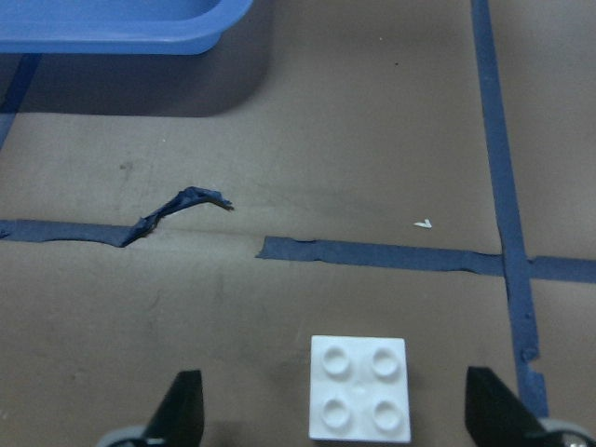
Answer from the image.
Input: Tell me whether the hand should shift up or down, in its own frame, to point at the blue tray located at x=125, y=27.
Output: up
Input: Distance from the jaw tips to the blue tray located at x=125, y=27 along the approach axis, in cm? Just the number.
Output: 4.4
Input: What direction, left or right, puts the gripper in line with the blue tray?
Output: left
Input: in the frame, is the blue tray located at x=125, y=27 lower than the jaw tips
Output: no
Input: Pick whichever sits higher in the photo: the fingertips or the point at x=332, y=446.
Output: the fingertips
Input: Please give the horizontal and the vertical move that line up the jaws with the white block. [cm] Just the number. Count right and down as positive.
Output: 0.7, -1.1
